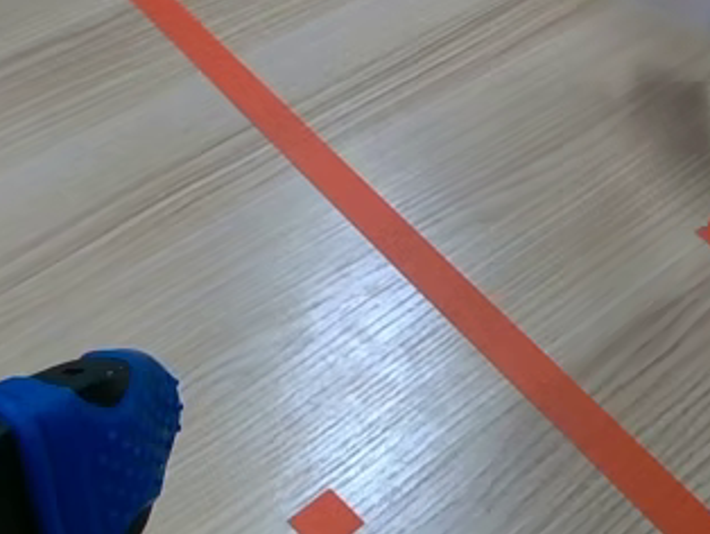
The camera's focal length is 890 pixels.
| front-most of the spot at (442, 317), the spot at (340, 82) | spot at (442, 317) |
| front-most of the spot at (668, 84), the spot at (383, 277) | spot at (383, 277) |
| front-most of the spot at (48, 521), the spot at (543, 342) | spot at (48, 521) |
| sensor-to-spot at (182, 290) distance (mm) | 389 |
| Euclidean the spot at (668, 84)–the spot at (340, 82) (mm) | 167 |
